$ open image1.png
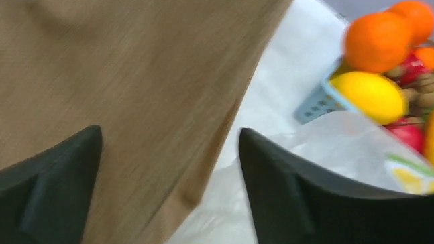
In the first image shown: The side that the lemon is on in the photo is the right.
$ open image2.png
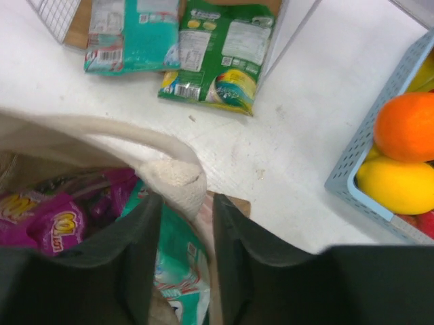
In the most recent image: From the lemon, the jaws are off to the left as seen in the photo.
